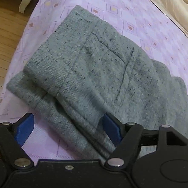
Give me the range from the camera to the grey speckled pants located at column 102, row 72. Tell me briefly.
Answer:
I'd say 18.4 centimetres.
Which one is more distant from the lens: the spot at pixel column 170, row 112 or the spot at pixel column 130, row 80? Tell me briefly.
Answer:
My answer is the spot at pixel column 170, row 112.
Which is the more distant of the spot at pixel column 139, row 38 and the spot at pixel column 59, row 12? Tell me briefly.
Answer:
The spot at pixel column 139, row 38 is further away.
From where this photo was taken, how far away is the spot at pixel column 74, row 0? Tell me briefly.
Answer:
The camera is 25.3 centimetres from the spot at pixel column 74, row 0.
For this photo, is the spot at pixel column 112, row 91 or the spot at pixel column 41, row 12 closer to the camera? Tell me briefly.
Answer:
Pretty sure it's the spot at pixel column 112, row 91.
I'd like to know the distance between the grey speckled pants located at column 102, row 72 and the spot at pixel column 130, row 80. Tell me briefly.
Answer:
It's about 4.8 centimetres.
